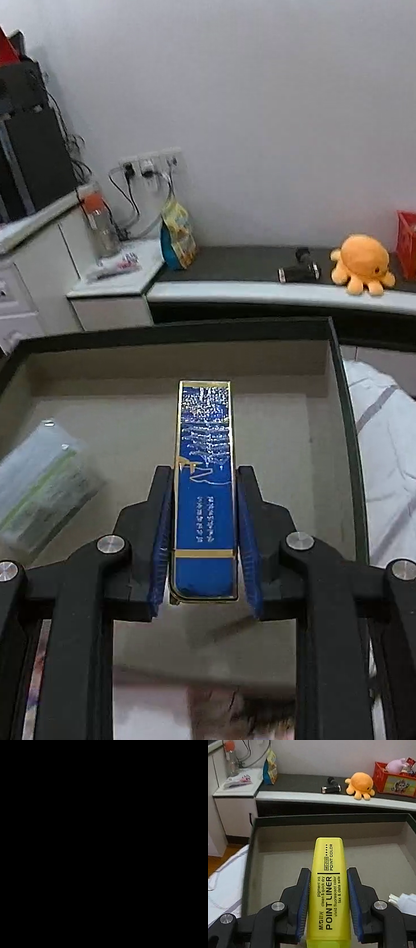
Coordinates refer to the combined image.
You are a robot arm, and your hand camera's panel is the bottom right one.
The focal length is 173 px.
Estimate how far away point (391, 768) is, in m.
1.097
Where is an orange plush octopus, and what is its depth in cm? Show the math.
Location: (360, 785)
Edge pixels: (346, 787), (373, 785)
Span in the image = √((373 − 346)² + (787 − 785)²) = 27 px
True span ≈ 17.0 cm
Depth = focal length × true span ÷ span in the image = 173 × 17.0 ÷ 27 = 108.9 cm
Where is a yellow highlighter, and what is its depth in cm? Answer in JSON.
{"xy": [329, 896], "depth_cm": 9.5}
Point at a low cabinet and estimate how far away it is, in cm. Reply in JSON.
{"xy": [345, 801], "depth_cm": 100.9}
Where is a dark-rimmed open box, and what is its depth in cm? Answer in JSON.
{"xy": [331, 819], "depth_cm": 28.1}
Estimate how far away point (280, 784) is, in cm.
110.7
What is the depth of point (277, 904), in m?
0.073
